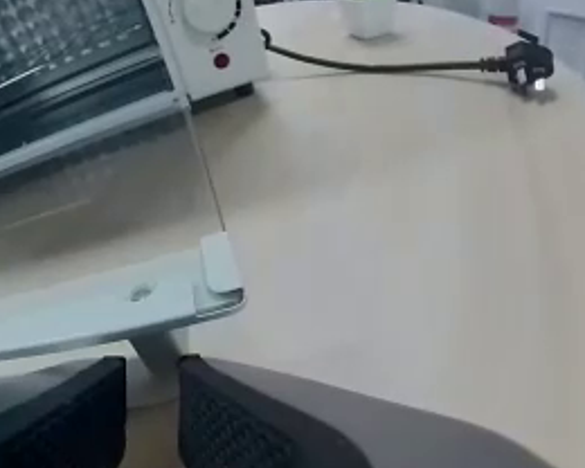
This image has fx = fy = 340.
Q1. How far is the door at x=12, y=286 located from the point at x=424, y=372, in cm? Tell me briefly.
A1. Roughly 21.9 cm.

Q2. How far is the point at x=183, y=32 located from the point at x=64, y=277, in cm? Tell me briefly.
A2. Roughly 19.3 cm.

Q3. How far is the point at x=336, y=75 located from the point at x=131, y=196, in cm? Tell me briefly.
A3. Roughly 20.9 cm.

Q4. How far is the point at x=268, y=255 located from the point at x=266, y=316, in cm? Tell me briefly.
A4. Roughly 3.3 cm.

